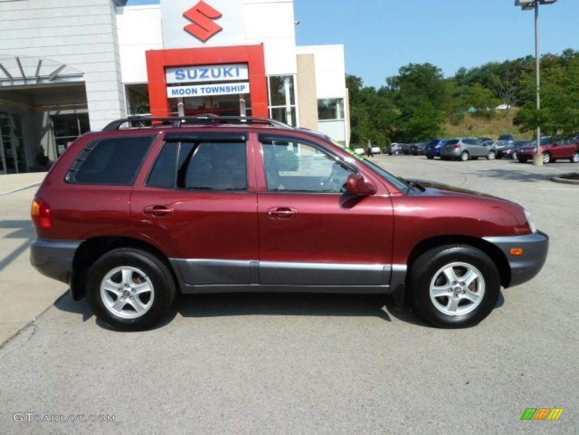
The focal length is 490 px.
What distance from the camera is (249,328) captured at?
455 cm

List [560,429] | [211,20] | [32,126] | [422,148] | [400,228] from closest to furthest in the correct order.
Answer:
[560,429] → [400,228] → [211,20] → [32,126] → [422,148]

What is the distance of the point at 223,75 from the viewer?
65.3ft

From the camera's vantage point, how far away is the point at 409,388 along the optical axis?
3.45 meters

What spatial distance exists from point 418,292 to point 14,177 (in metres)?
20.9

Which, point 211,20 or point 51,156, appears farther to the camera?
point 51,156

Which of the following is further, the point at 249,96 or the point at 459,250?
the point at 249,96

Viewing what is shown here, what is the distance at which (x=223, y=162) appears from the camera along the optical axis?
4504 millimetres

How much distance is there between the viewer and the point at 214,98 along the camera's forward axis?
2102 centimetres

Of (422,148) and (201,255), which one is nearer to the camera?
(201,255)

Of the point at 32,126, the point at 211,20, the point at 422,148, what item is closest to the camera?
the point at 211,20

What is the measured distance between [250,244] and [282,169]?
2.50 feet

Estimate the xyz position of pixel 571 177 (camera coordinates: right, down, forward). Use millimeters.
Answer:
(10184, -1458, 17547)

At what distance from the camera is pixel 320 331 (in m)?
4.44

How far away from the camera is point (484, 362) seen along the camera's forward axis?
12.4 feet

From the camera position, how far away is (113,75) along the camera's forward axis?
2045 centimetres

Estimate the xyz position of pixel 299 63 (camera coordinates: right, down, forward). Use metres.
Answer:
(0.46, -7.19, 22.80)

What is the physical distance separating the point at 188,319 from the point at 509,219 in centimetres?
316

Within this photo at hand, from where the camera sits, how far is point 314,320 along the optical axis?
4695mm

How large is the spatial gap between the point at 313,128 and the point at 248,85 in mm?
4151

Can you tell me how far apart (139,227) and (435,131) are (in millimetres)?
73504

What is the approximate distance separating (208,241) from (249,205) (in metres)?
0.49

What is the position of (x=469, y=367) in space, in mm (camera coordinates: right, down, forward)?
(1376, 1143, 3719)
